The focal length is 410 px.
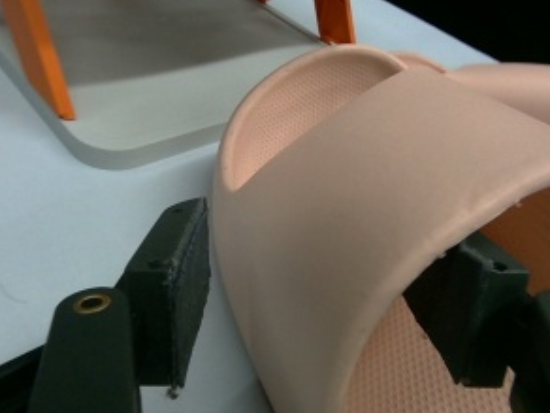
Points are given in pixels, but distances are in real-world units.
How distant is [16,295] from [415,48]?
17.05 inches

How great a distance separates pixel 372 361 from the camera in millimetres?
121

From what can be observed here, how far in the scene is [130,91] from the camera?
0.741ft

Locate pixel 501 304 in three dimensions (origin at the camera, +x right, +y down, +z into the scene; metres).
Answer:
(0.038, 0.016, 0.069)

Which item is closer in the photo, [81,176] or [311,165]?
[311,165]

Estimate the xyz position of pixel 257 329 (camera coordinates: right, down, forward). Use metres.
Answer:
(-0.004, 0.030, 0.102)

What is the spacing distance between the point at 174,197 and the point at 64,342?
0.136m

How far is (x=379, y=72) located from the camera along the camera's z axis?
174mm

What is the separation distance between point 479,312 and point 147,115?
18.9 cm

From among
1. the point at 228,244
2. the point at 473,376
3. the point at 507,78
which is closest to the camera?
the point at 473,376

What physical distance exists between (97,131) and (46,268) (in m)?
0.074

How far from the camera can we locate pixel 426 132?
0.288ft

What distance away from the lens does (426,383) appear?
11.0 cm

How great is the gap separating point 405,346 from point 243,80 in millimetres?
204

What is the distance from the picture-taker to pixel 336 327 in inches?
3.02

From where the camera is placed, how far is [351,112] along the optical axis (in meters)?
0.099

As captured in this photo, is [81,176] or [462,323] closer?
[462,323]

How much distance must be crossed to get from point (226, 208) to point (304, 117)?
0.061 meters

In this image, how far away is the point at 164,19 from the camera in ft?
0.994

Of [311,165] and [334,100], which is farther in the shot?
[334,100]

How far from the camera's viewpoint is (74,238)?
0.159 m

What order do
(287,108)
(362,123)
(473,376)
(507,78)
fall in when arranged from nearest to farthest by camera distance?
(473,376) < (362,123) < (287,108) < (507,78)

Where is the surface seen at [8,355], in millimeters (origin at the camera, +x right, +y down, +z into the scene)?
(-82, 46, 124)
